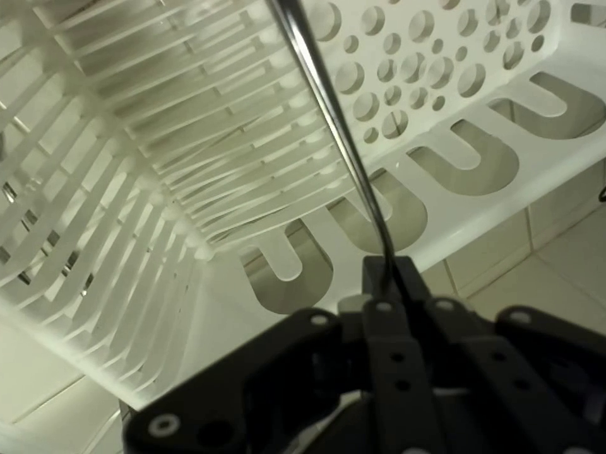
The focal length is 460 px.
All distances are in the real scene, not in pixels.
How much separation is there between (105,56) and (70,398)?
0.308 m

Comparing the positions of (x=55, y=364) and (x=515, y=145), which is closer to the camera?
(x=515, y=145)

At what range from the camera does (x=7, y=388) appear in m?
0.386

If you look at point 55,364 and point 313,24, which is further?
point 55,364

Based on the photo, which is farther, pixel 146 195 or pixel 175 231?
pixel 175 231

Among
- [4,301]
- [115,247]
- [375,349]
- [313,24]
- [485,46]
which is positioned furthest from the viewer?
[485,46]

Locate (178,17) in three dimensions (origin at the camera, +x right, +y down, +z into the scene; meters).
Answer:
(-0.074, -0.125, 0.279)

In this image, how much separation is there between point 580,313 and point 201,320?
0.434m

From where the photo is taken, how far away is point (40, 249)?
0.732 ft

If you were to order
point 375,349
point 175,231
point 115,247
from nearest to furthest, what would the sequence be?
point 375,349 → point 115,247 → point 175,231

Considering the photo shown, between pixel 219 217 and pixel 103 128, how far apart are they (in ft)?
0.337

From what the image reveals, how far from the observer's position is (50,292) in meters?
0.233

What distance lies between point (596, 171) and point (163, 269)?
0.498m

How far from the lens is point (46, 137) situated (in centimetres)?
25.4

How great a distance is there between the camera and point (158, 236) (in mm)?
319

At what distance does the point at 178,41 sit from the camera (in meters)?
0.281

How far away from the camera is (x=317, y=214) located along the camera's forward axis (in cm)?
36.9

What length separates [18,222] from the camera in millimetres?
215

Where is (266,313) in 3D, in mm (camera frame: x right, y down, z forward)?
(-26, 61, 323)

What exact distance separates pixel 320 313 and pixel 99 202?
0.650ft

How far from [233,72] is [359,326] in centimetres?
22.5

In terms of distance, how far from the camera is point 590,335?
111 millimetres

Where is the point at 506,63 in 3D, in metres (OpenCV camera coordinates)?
(0.171, -0.138, 0.389)
